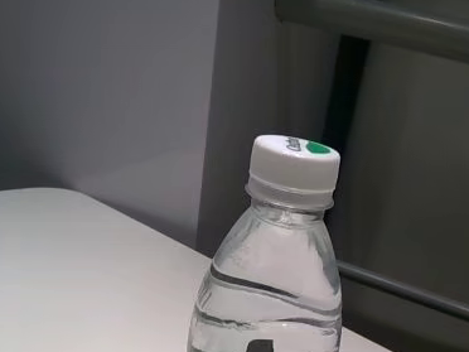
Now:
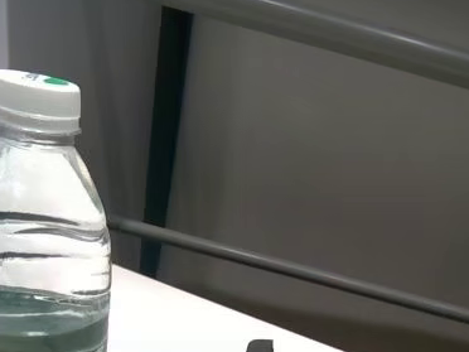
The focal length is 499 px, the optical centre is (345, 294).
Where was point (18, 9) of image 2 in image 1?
[222, 47]
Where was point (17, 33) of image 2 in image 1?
[218, 69]
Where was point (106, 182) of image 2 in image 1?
hidden
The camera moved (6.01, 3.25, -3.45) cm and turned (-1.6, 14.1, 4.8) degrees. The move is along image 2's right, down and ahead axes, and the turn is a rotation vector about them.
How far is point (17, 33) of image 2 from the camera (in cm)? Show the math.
In image 1: (218, 69)
Lens distortion: too large to triangulate
Estimated depth ≈ 55.2 cm
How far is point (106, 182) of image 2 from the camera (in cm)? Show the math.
In image 1: hidden, so can't triangulate
Estimated depth ≈ 82.9 cm
